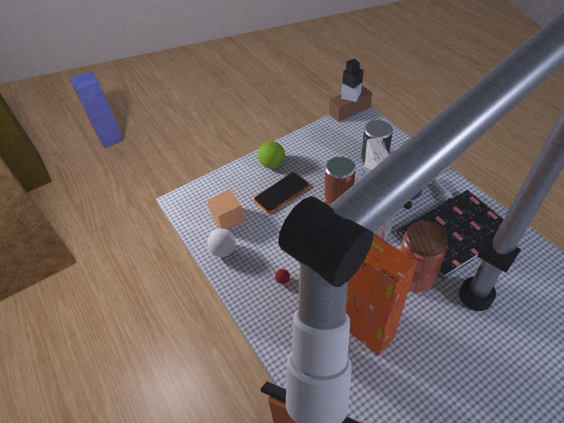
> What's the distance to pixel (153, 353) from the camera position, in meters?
1.88
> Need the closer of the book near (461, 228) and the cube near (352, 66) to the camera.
book
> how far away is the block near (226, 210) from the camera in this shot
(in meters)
1.10
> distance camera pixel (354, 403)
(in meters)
0.86
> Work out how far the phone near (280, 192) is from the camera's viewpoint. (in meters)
1.20
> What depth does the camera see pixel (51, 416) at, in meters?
1.75
